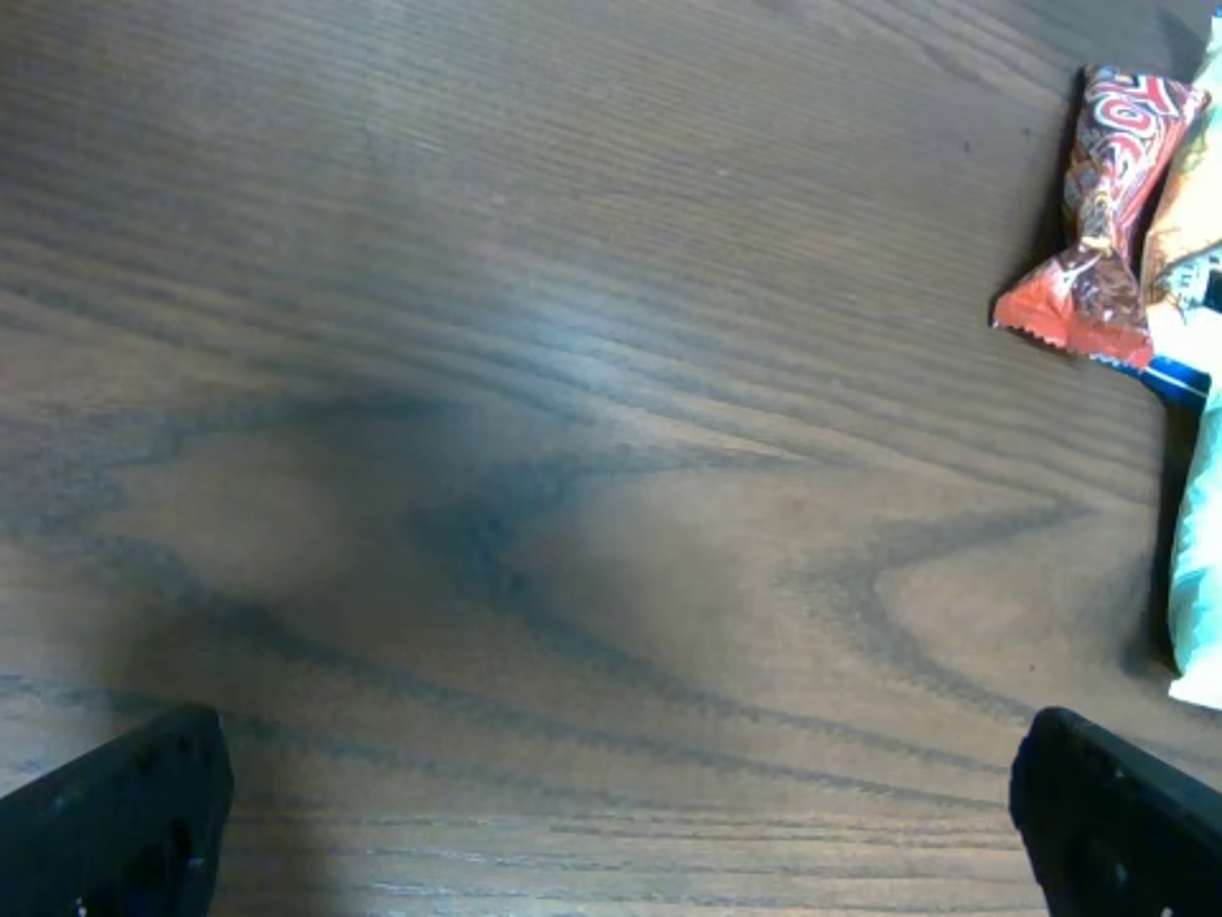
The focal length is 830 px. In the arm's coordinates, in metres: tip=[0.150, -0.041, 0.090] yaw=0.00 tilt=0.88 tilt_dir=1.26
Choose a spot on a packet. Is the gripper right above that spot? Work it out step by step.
Packet: at (1073, 304)
Spot straight below the gripper: (450, 766)
Gap right in the picture ≈ 0.198 m
Gap up in the picture ≈ 0.152 m
Picture right, in the arm's axes = (cos(yaw), sin(yaw)) = (cos(0.00), sin(0.00)) = (1.000, 0.000)
Picture up, in the arm's axes = (-sin(yaw), cos(yaw)) = (0.000, 1.000)
Move = gap right * picture right + gap up * picture up = 0.198 * (1.000, 0.000) + 0.152 * (0.000, 1.000) = (0.198, 0.152) m
Goal = tip + move = (0.150, -0.041) + (0.198, 0.152) = (0.348, 0.111) m
Distance to move = sqrt(0.198^2 + 0.152^2) = 0.250 m
Lined up (within 0.02 m)? 0.250 >= 0.02, so no
